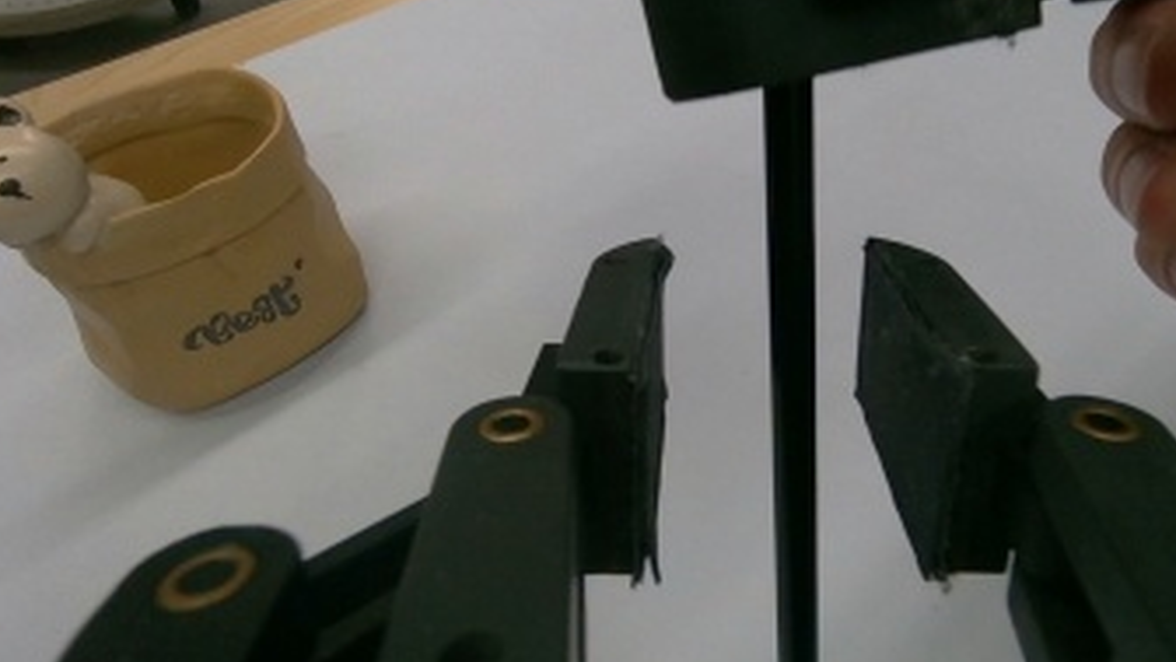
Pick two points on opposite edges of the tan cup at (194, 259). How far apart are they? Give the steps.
Actual size ≈ 9.8 cm
Opposite edges: (113, 96), (257, 384)
Size in pixels = √((257 − 113)² + (384 − 96)²) = 322 px
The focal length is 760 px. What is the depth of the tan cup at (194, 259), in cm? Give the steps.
Distance = focal length × actual size / size in pixels = 760 × 9.8 / 322 = 23.1 cm
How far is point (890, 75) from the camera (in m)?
0.353
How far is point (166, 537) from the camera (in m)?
0.214
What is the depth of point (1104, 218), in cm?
28.4
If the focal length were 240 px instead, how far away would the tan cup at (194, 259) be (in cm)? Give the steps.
Distance = focal length × actual size / size in pixels = 240 × 9.8 / 322 = 7.3 cm
